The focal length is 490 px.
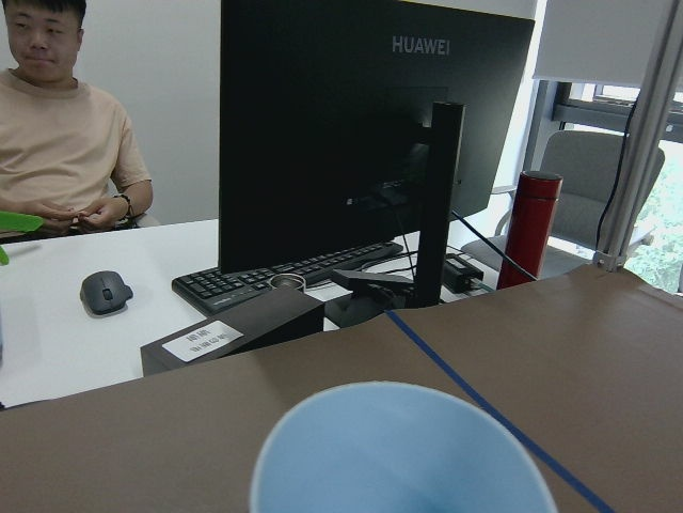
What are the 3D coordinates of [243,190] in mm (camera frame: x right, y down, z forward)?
(-111, -73, 560)

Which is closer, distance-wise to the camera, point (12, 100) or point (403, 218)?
point (403, 218)

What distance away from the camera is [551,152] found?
202.0 centimetres

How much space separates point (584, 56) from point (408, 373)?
6.700 feet

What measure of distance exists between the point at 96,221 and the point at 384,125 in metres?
0.926

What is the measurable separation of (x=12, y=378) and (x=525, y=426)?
0.590 metres

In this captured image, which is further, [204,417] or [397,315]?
[397,315]

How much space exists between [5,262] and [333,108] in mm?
690

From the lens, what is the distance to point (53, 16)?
49.57 inches

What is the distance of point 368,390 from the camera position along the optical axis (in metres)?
0.208

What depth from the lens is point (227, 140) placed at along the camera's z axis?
1.715ft

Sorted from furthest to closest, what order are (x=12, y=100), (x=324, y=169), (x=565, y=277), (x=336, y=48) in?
(x=12, y=100) > (x=565, y=277) > (x=324, y=169) > (x=336, y=48)

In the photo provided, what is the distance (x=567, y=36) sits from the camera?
2076 mm

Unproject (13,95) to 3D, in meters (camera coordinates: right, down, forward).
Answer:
(-0.880, -0.426, 1.313)

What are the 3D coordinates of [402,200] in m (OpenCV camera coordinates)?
(0.090, -0.080, 0.724)

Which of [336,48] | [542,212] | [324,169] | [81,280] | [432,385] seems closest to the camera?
[432,385]

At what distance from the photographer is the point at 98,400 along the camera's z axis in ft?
1.395

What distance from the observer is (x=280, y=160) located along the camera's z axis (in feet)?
1.874

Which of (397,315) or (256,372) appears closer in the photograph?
(256,372)

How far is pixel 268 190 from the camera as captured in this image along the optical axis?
579mm

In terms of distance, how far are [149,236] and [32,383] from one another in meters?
0.483

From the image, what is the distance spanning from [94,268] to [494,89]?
2.460 ft

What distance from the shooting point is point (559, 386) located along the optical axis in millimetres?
478
